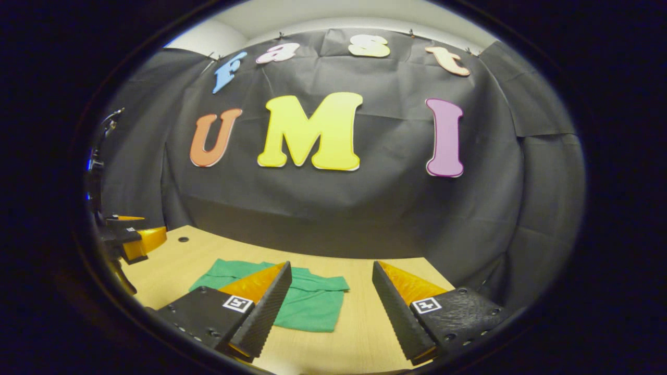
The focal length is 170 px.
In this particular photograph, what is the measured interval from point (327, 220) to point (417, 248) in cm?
35.9

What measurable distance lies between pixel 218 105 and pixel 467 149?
1.099 m

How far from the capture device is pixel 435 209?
485 millimetres

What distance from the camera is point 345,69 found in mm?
511

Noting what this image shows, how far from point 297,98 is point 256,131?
214mm

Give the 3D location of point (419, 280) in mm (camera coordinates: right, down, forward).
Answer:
(62, 74, 95)

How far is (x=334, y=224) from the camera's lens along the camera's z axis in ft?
1.741

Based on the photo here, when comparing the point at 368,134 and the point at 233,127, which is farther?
the point at 233,127

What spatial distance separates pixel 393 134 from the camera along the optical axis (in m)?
0.476

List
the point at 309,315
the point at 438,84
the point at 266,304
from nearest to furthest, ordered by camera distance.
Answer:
the point at 266,304
the point at 309,315
the point at 438,84

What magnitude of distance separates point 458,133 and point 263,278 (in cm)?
63.9

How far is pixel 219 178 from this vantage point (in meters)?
0.553

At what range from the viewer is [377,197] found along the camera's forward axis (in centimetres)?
49.6

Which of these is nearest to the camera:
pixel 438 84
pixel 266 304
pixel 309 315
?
pixel 266 304

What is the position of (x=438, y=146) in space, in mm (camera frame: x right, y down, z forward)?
(327, -164, 435)

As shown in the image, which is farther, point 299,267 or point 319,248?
point 319,248

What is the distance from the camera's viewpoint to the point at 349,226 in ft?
1.734

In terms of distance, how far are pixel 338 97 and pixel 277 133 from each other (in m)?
0.264

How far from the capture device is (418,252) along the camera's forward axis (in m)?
0.545

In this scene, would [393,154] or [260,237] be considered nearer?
[393,154]

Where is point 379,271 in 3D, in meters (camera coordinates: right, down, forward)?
(0.037, 0.075, 0.122)

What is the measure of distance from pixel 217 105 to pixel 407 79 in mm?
882

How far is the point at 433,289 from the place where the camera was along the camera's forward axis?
0.255 ft
